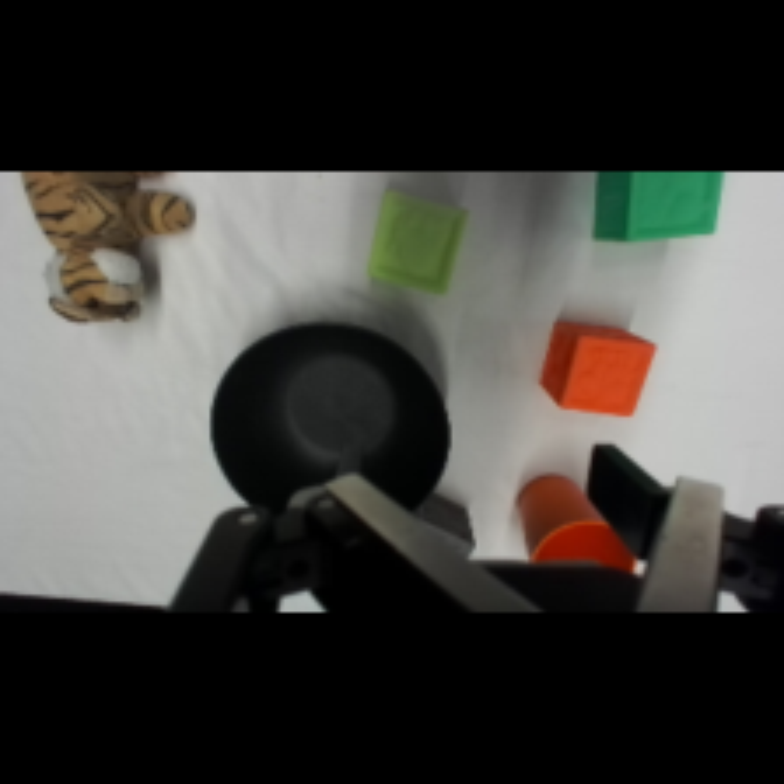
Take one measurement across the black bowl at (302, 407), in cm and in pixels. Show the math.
Real size: about 17.2 cm
Edges: (215, 418), (446, 418)
Size in pixels = 446 - 215 = 231 px
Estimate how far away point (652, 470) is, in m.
0.38
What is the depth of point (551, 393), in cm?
32.9
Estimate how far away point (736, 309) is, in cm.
33.6
